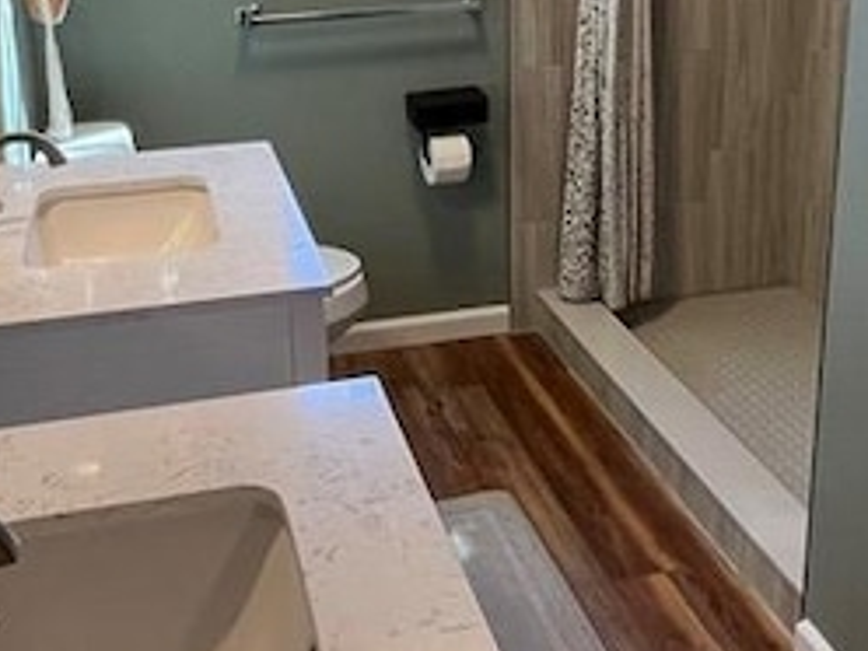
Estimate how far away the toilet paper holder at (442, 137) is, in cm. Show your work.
Opposite edges: (446, 87), (446, 188)
True span ≈ 29.0 cm
Span in the image = 188 − 87 = 101 px
Focal length ≈ 1180 px
Depth = focal length × true span ÷ span in the image = 1180 × 29.0 ÷ 101 = 338.8 cm
